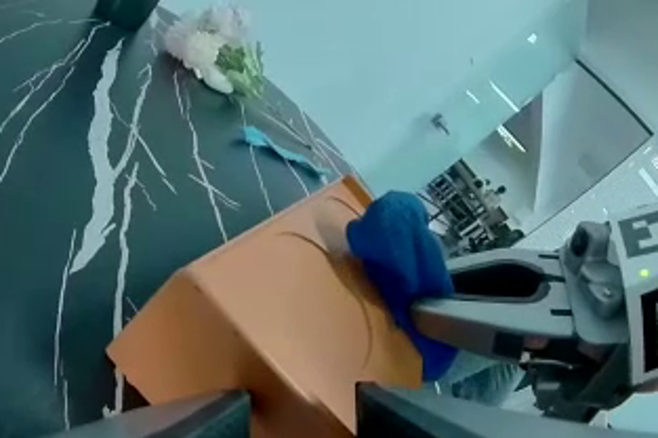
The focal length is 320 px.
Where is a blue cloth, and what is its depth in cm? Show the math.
Position in the image: (402, 255)
Endpoints: (385, 301), (445, 267)
Apparent span = √((445 - 385)² + (301 - 267)²) = 69 px
Physical span ≈ 4.4 cm
Distance = focal length · physical span / apparent span = 320 · 4.4 / 69 = 20.4 cm
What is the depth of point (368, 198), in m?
0.308
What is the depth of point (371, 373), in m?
0.146
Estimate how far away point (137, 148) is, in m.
0.235
